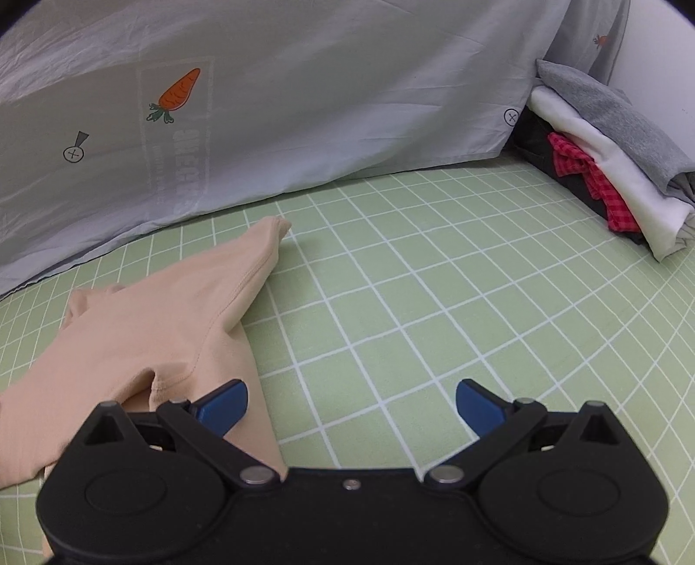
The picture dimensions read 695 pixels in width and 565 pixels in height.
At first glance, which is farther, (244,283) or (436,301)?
(436,301)

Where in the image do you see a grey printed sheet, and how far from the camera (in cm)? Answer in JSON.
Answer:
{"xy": [303, 96], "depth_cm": 29.9}

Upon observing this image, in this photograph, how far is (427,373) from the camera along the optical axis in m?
0.198

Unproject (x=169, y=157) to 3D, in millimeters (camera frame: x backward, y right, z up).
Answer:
(-294, -207, 162)

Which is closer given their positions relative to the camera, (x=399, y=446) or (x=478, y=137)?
(x=399, y=446)

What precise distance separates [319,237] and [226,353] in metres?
0.163

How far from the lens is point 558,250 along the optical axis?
287mm

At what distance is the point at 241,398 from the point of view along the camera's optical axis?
0.116m

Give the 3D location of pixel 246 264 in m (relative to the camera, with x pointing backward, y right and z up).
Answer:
(-0.222, -0.076, 0.027)

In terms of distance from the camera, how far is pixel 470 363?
20.1 cm

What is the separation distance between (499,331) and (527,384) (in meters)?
0.047

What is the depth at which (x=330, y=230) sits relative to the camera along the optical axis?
1.009 feet

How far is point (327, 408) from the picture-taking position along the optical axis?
183mm

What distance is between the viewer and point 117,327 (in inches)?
8.33

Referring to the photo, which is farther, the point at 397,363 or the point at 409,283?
the point at 409,283

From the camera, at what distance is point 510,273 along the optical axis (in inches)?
10.32

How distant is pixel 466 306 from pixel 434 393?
0.080 metres

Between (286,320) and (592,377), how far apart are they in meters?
0.232
